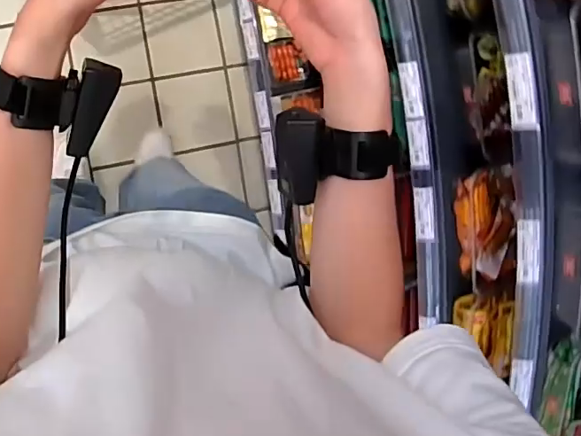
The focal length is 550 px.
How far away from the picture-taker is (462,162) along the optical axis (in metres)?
0.947

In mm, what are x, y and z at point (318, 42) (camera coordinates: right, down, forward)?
(24, -130, 400)

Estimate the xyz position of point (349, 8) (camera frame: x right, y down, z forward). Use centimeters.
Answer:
(4.6, -14.5, 37.1)

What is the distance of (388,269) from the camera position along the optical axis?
416 mm

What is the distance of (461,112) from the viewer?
3.053 ft

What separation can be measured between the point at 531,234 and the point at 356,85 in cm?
47.5

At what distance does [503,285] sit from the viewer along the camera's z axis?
0.996 meters

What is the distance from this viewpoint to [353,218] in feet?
1.351

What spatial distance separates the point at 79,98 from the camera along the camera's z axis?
357 millimetres

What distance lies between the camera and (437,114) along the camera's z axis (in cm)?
90.7

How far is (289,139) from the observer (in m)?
0.394

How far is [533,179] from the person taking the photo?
0.713 metres

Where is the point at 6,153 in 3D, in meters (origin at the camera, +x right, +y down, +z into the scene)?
(-0.184, -0.040, 0.322)

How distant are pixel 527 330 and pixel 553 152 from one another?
0.861 feet
